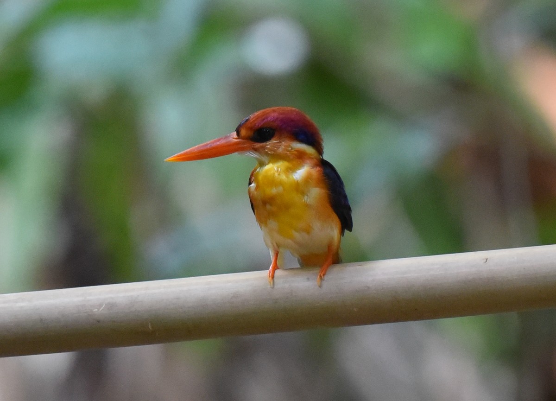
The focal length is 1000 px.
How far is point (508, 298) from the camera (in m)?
0.377
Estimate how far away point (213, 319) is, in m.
0.385
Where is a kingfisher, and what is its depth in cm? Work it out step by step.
Location: (287, 187)
Endpoints: (247, 117), (334, 264)
Span in pixels = √((334 − 247)² + (264 − 117)²) = 171 px
Actual span ≈ 7.6 cm
Distance = focal length × actual span / span in pixels = 1000 × 7.6 / 171 = 44.4 cm
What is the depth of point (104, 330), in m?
0.384
